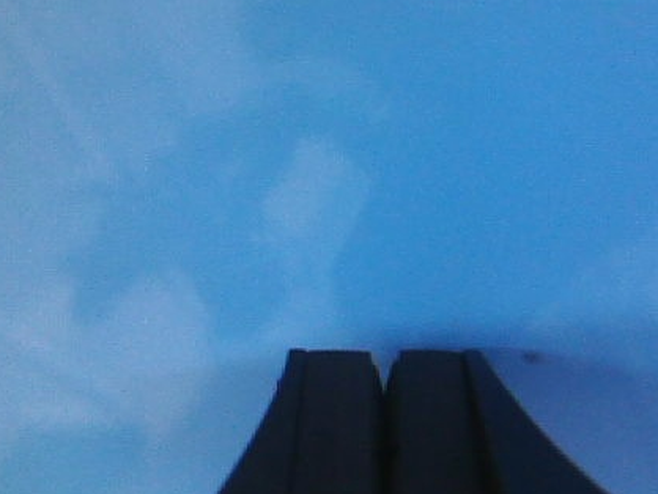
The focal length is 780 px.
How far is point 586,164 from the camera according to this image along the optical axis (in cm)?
10.9

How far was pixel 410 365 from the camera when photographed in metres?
0.108

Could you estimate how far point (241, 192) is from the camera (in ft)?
0.392

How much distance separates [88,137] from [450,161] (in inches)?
2.15

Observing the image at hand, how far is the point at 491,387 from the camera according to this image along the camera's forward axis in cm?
10.0

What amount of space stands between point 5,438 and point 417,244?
3.10 inches

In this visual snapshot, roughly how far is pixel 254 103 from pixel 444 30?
0.030 metres

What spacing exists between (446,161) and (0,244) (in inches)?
2.75

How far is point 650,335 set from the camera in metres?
0.116

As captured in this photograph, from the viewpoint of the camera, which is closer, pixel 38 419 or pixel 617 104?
pixel 617 104

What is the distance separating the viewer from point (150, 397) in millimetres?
134

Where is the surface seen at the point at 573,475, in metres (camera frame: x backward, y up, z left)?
(-0.079, -0.023, -0.025)

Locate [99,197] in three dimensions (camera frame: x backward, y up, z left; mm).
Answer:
(-122, 8, 35)

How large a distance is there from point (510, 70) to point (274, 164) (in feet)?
0.124

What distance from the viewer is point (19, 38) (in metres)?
0.112

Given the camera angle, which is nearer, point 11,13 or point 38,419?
point 11,13

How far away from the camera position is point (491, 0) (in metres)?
0.103

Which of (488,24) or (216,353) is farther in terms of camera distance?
(216,353)

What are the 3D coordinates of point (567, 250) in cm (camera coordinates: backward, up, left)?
(-11.3, -0.1, -3.5)

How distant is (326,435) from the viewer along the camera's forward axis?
0.300ft
